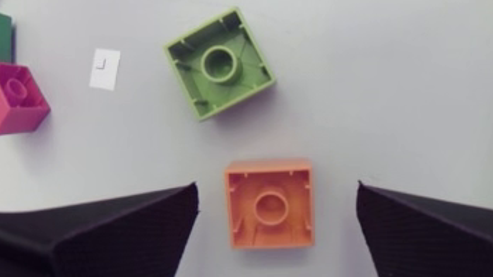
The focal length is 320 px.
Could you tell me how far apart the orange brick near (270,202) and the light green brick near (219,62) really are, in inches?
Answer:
2.2 inches
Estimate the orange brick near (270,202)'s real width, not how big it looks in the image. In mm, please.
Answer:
30 millimeters
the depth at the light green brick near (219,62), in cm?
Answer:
11.9 centimeters
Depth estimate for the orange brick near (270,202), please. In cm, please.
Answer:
11.5 centimeters
